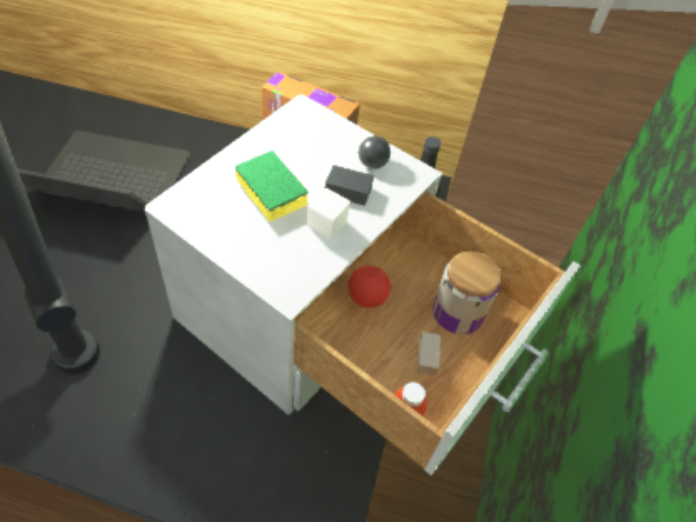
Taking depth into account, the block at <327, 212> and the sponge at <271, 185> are 4.4 inches apart.
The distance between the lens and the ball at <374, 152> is 40.6 inches.
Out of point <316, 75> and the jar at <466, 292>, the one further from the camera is point <316, 75>.
